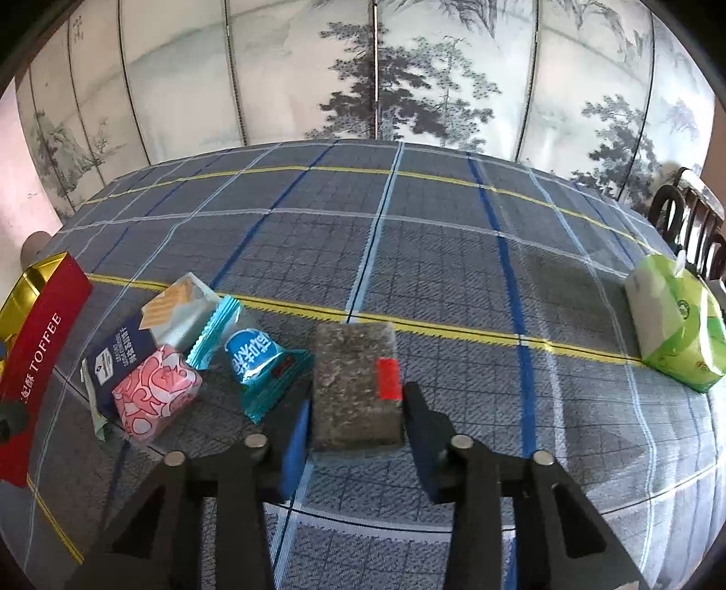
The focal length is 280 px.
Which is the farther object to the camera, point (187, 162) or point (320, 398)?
point (187, 162)

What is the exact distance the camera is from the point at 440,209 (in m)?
0.238

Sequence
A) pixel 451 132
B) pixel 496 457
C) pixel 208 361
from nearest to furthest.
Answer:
1. pixel 496 457
2. pixel 208 361
3. pixel 451 132

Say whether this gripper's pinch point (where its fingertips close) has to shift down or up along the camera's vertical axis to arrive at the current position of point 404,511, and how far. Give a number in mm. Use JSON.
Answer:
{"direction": "down", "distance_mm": 46}

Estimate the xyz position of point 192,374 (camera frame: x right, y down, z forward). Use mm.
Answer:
(-81, 30, 118)

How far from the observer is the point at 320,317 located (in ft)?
0.527

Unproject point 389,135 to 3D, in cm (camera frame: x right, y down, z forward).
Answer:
(10.1, -55.7, 73.7)

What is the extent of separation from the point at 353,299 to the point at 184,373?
105 millimetres

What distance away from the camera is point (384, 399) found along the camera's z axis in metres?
0.100

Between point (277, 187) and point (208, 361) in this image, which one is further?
point (277, 187)

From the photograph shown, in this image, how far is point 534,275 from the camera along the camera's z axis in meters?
0.182

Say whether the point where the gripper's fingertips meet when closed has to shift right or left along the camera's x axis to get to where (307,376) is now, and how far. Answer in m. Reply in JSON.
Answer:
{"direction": "left", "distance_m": 0.026}

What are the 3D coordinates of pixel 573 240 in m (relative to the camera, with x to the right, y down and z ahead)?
(0.225, -0.077, 0.219)

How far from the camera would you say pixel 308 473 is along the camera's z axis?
106mm

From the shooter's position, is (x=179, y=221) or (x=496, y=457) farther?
(x=179, y=221)

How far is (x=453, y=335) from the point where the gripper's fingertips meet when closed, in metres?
0.062

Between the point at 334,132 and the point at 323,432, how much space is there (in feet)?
3.019

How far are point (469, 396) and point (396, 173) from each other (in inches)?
10.33

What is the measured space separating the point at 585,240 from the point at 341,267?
264 millimetres

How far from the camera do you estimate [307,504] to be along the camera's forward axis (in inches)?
3.82

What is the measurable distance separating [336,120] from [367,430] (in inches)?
35.85

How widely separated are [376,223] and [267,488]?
206 millimetres

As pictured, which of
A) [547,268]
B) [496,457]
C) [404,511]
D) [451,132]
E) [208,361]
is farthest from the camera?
[451,132]

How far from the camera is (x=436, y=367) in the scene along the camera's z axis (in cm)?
13.8

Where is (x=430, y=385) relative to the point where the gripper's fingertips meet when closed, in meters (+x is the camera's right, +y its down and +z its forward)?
(0.035, -0.001, 0.003)

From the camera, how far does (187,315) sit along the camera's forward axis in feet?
0.467

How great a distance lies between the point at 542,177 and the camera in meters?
0.328
